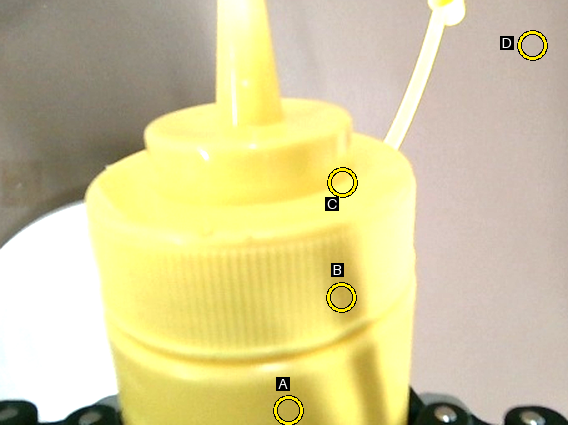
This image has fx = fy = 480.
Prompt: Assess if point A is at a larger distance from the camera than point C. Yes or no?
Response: no

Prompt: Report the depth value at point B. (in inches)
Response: 3.1 in

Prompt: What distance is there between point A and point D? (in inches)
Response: 14.7 in

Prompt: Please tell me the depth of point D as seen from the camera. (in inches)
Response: 13.9 in

